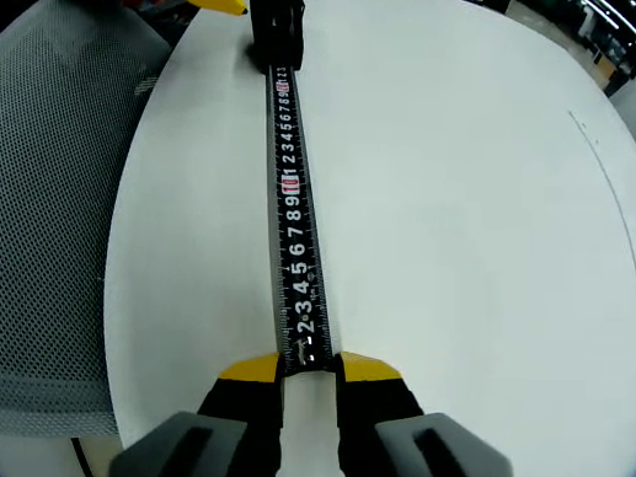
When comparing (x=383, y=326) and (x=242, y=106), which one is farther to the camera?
(x=242, y=106)

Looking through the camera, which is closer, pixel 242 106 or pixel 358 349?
pixel 358 349

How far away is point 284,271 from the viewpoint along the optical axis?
5.01 inches

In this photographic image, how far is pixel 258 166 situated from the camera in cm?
17.2

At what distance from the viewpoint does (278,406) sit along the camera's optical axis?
2.98 inches

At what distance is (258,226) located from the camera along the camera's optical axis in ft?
0.52

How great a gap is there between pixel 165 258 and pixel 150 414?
0.11 m

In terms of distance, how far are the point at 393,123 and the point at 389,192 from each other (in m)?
0.07

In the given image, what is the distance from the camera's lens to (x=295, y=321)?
0.12 meters

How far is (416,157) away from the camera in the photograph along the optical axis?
0.579 ft

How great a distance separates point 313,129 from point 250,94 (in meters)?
0.07

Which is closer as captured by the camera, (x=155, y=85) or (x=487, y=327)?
(x=487, y=327)

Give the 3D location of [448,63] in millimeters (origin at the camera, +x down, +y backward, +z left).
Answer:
(-208, -230, -158)

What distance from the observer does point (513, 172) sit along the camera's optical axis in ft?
0.58

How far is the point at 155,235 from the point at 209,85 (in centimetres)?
15.8

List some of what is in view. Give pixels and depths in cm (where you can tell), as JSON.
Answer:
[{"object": "blade", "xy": [289, 188], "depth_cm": 15.4}, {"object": "grey mesh chair", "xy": [25, 210]}]

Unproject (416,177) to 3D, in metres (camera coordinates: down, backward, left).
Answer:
(-0.042, -0.171, -0.069)

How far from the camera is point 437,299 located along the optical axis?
0.467 feet
